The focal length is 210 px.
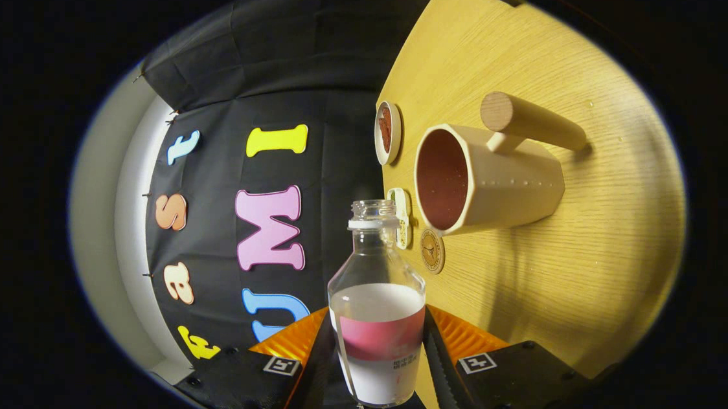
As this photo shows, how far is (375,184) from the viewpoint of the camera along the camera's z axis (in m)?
0.834

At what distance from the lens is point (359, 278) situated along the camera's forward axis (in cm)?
11.4

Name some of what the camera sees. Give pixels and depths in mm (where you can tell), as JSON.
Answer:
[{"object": "clear bottle", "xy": [377, 304]}, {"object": "round coaster", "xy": [432, 250], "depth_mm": 358}, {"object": "cream cup", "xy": [479, 178], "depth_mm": 106}, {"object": "wooden desk", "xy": [596, 252]}]

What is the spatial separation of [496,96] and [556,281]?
0.611 feet

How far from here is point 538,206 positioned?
0.126 m

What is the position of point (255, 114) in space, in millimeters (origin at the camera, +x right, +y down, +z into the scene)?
(-562, -540, 895)

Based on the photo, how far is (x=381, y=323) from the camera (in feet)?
0.323

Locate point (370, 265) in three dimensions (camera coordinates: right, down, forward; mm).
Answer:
(4, 40, 117)

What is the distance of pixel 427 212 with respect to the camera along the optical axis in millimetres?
166

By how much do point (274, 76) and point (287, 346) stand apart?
1185 mm

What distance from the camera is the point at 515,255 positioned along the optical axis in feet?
0.593

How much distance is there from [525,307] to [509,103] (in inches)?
8.80

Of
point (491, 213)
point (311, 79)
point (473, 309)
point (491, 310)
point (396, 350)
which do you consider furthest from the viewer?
point (311, 79)

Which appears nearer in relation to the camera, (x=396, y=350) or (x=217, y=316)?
(x=396, y=350)

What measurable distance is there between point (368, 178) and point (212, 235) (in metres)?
0.729

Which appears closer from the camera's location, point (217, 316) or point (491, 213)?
point (491, 213)

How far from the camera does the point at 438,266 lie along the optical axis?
1.108 ft

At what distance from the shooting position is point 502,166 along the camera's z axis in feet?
0.359
